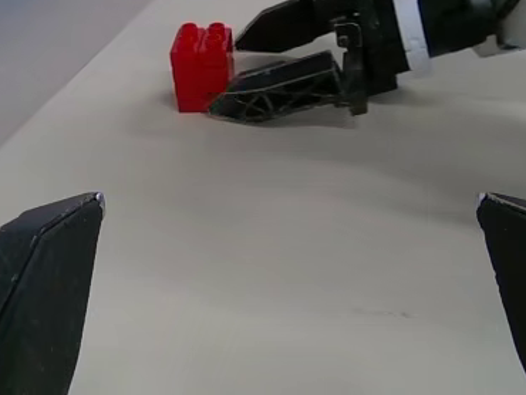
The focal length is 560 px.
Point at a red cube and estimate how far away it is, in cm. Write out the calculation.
Location: (199, 63)
Edges: (200, 25), (204, 113)
Apparent size = √((204 − 200)² + (113 − 25)²) = 88 px
True size ≈ 5.0 cm
Depth = focal length × true size / apparent size = 560 × 5.0 / 88 = 31.8 cm
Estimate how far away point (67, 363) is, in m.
0.08
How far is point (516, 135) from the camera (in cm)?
28.0
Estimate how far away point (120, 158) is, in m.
0.29
